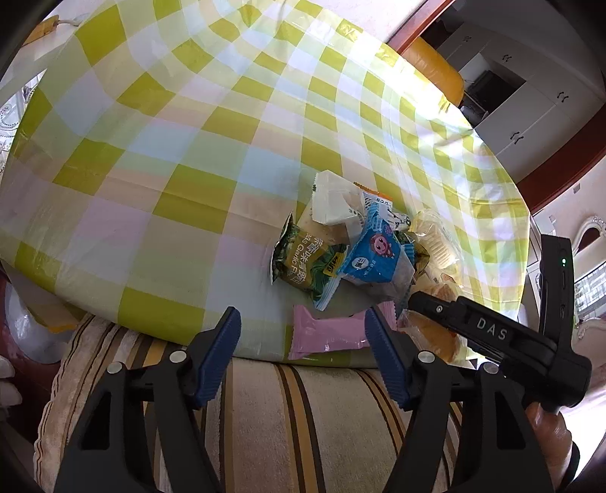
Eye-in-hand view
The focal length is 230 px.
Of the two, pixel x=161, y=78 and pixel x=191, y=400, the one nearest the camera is pixel x=191, y=400.
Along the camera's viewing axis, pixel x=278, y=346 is 0.148 m out.
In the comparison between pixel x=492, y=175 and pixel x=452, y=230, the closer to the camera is pixel x=452, y=230.
